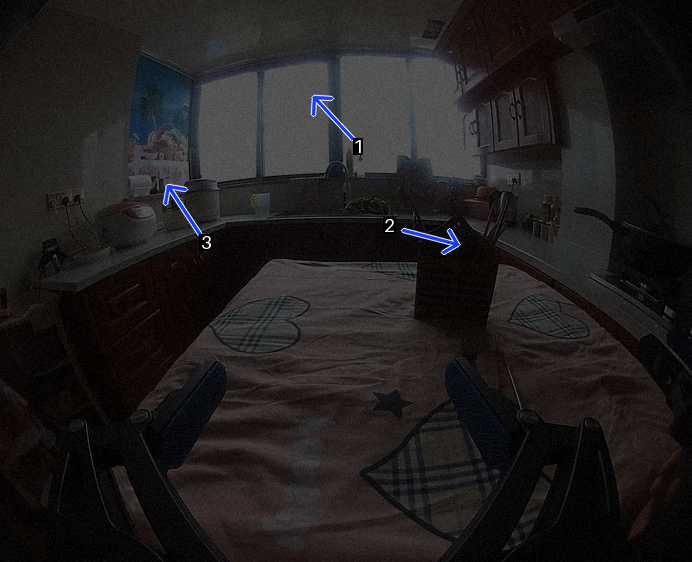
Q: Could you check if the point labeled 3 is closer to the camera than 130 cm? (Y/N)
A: N.
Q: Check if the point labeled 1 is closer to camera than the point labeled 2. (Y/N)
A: N.
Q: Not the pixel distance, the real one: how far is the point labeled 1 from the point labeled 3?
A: 146 cm.
